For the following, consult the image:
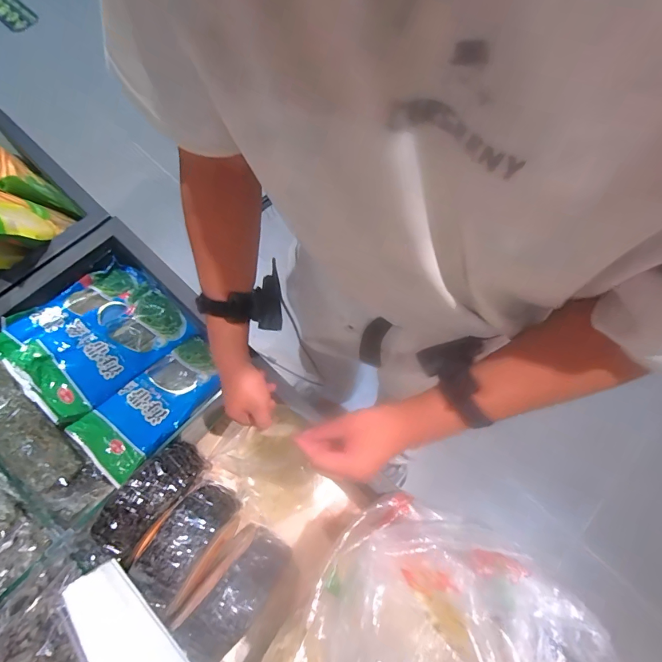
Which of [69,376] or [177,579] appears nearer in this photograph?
[177,579]

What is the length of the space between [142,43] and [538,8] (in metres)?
0.263

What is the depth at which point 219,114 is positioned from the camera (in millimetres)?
296

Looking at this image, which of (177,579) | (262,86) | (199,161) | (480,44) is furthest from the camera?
(177,579)

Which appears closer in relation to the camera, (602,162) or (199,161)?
(602,162)

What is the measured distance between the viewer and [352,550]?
1.766 feet

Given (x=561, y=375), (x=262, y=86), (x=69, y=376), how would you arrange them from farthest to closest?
(x=69, y=376)
(x=561, y=375)
(x=262, y=86)

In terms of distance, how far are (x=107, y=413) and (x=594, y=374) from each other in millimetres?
639

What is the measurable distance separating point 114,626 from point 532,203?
69.2 centimetres

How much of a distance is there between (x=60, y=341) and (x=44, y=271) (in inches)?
5.13

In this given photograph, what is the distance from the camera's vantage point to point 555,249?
0.907 ft

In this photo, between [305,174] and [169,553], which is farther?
[169,553]

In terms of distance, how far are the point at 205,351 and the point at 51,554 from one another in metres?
0.381

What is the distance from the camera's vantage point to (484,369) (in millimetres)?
415

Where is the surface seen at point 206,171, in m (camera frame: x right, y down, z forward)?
(-0.131, -0.163, 0.424)

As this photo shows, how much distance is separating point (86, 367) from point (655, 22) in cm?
73.3

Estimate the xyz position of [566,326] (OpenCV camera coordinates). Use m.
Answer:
(0.204, -0.003, 0.379)

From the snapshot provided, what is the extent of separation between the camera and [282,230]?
2.237 ft

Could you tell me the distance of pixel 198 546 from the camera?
54.9 centimetres

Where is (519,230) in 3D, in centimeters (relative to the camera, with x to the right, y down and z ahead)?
(11.7, -6.2, 27.2)

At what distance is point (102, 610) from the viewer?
1.753 feet

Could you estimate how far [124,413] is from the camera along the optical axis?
2.081 ft

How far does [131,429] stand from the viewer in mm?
623
